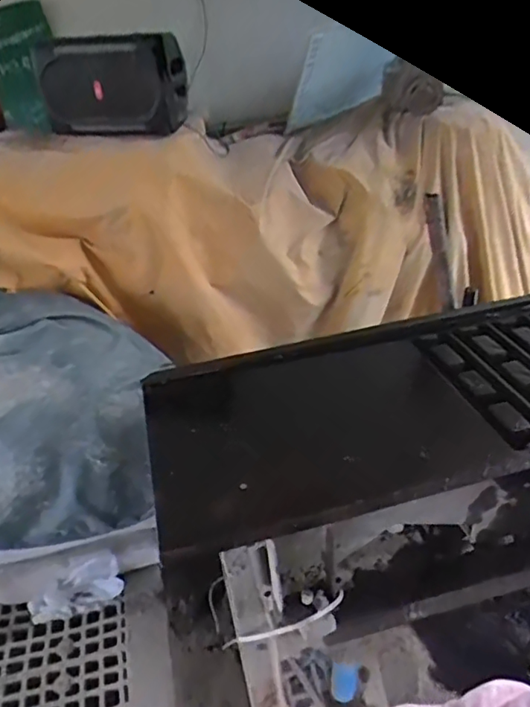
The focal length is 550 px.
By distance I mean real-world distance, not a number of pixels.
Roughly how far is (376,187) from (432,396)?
77.6cm

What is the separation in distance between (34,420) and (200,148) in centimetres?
87.5

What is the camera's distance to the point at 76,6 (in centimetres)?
168.1

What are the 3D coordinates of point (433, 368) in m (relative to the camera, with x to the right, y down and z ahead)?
(0.367, 0.033, 1.190)

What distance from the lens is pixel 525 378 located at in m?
1.151

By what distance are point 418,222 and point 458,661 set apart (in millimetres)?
1246

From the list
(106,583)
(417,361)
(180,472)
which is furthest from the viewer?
(106,583)

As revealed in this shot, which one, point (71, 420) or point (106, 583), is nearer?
point (71, 420)

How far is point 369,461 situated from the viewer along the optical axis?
1246 mm

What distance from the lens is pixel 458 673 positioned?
1.502 meters

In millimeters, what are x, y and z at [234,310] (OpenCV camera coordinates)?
(-92, -131, 1669)

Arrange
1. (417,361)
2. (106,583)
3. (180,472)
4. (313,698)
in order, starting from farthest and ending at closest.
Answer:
(106,583), (313,698), (417,361), (180,472)

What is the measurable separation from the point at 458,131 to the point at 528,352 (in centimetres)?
68.0

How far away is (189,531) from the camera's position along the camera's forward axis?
0.885 m

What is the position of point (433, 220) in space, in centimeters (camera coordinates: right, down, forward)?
(38.4, -30.3, 124.6)

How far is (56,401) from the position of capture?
1242 millimetres

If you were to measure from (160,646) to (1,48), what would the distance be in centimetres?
182.1

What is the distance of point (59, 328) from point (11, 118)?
3.021 feet

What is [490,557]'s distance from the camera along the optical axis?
138.3 centimetres

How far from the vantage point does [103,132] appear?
1543mm

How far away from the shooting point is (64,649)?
1428 millimetres

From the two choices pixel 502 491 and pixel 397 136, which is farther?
pixel 397 136

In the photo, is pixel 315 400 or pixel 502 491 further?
pixel 315 400
